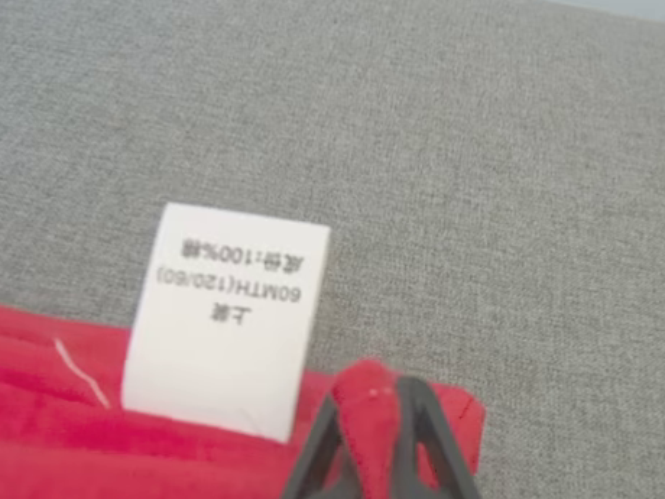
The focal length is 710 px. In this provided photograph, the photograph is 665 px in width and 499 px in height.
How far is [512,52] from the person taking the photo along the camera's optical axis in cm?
28.1

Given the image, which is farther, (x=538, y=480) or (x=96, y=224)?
(x=96, y=224)

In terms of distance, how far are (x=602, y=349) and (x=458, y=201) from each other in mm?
61

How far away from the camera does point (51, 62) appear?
243 mm

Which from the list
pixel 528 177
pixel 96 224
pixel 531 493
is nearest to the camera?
pixel 531 493

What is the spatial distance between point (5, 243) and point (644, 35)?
10.77 inches

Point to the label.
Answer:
(226, 317)

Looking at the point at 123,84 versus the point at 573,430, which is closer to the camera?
the point at 573,430

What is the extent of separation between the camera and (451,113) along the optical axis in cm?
24.4

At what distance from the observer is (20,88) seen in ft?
0.762

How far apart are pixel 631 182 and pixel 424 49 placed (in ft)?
0.310

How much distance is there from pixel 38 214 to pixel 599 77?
205 millimetres

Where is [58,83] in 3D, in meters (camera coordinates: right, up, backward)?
(-0.084, 0.051, -0.235)

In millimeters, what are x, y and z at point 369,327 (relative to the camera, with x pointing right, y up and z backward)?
(9, -20, -178)

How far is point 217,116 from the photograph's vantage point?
0.231 m

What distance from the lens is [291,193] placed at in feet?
0.684

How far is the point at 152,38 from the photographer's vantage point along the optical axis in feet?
0.853

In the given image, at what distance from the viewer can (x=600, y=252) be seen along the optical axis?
202 millimetres
